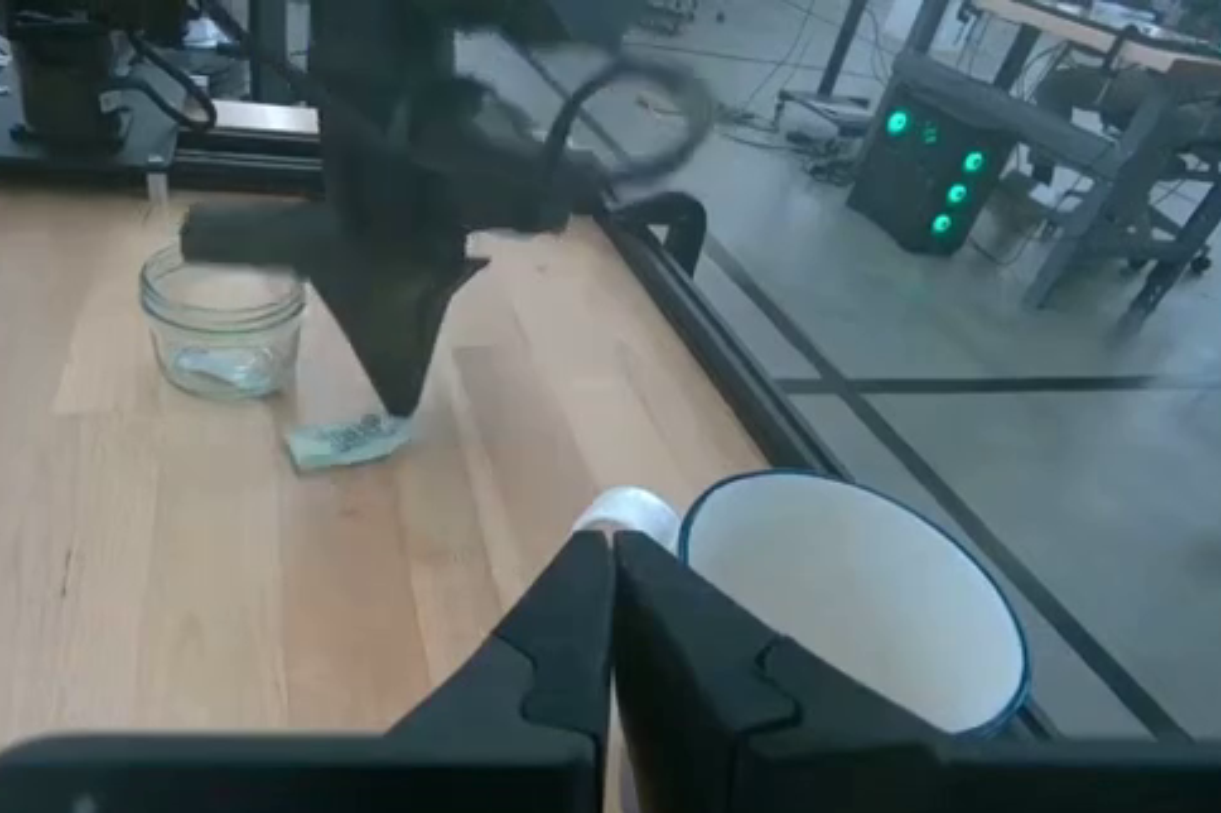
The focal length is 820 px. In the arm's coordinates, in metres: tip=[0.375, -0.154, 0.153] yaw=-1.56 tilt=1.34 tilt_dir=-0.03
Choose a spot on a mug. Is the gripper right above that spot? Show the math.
Mug: at (821, 554)
Spot straight below the gripper: below the image
Offset right in the image ≈ 0.082 m
Offset up in the image ≈ 0.093 m
Image right, in the arm's axes = (cos(yaw), sin(yaw)) = (cos(-1.56), sin(-1.56)) = (0.011, -1.000)
Image up, in the arm's axes = (-sin(yaw), cos(yaw)) = (1.000, 0.011)
Move = offset right × image right + offset up × image up = 0.082 × (0.011, -1.000) + 0.093 × (1.000, 0.011) = (0.094, -0.081) m
Target = tip + move = (0.375, -0.154) + (0.094, -0.081) = (0.469, -0.235) m
Distance to move = √(0.094² + (-0.081)²) = 0.124 m
Lined up (within 0.02 m)? 0.124 ≥ 0.02, so no
